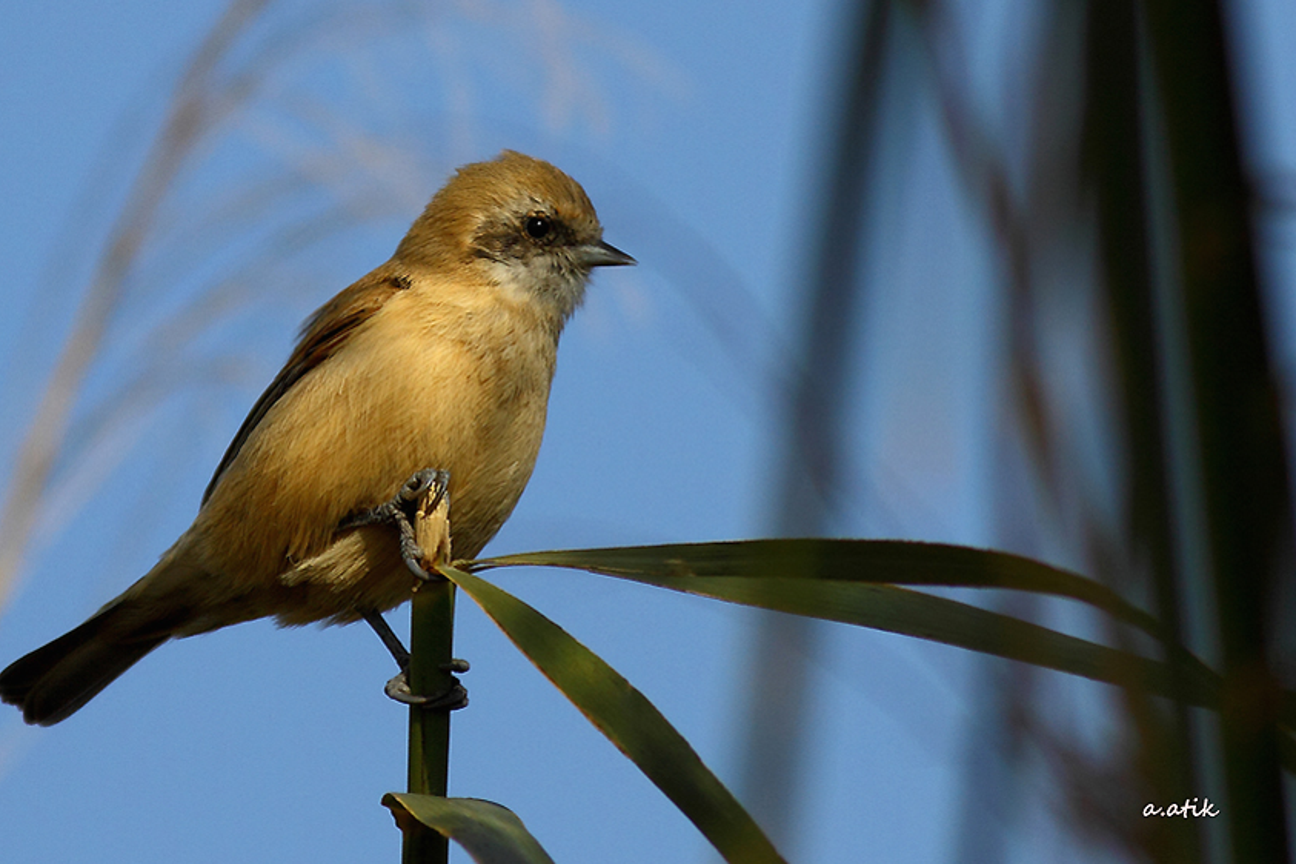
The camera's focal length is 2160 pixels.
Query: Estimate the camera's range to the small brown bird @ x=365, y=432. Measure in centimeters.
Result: 28.0
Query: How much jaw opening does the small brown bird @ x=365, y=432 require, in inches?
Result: 1.5
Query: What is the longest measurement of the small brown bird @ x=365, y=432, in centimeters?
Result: 10.2
